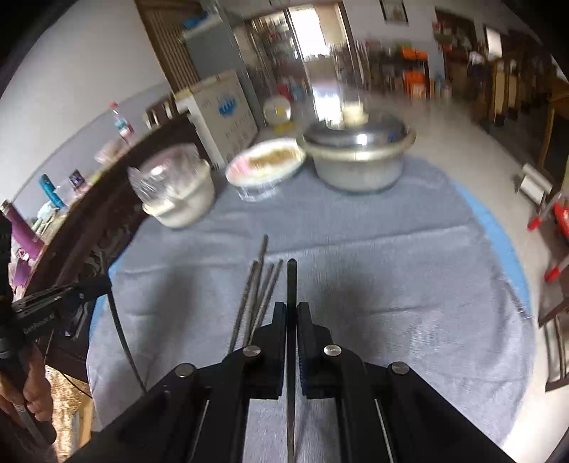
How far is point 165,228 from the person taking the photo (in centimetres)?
48.2

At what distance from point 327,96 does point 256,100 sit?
1.603m

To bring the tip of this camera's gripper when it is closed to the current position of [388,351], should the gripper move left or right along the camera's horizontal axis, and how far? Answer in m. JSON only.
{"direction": "right", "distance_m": 0.111}

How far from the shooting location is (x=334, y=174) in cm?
35.8

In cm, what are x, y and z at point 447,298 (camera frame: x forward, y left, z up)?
(21.8, -20.1, -6.0)

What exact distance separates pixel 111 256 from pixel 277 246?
48.9 centimetres

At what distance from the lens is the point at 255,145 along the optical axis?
219.7cm

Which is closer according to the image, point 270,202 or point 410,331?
point 410,331

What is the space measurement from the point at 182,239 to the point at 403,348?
443mm

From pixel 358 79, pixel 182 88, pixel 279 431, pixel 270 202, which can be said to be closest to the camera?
pixel 279 431

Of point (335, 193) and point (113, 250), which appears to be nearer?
point (335, 193)

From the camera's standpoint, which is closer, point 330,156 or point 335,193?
point 330,156

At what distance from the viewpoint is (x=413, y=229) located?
0.974 ft

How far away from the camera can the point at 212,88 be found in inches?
55.06

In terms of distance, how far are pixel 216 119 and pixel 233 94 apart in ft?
1.914

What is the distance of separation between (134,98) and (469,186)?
9.246 feet

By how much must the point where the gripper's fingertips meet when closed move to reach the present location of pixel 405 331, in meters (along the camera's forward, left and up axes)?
(0.086, -0.134, -0.056)

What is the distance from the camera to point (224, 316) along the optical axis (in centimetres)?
29.2

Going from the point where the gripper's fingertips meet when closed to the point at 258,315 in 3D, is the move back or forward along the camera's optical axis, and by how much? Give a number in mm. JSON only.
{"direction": "forward", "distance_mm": 151}

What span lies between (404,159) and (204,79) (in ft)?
9.373

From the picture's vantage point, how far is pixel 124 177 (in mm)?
482

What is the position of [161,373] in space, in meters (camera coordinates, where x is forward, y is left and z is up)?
(0.251, 0.192, -0.185)

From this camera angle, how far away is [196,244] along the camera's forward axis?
0.406 meters

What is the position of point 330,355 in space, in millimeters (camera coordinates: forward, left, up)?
(77, -16, -40)

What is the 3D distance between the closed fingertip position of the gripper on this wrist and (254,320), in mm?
164

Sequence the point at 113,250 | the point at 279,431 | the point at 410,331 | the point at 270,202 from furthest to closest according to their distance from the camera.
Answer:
the point at 113,250 > the point at 270,202 > the point at 410,331 > the point at 279,431

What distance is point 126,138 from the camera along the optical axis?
26.25 inches
